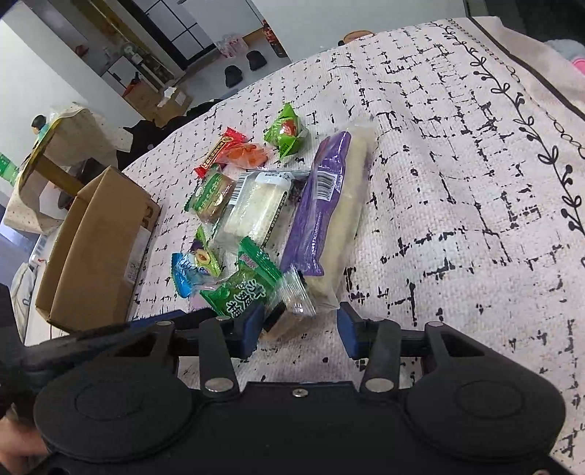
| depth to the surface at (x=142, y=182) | 0.43 metres. |
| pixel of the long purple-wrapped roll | (x=322, y=216) |
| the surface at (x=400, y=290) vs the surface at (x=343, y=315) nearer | The surface at (x=343, y=315). |
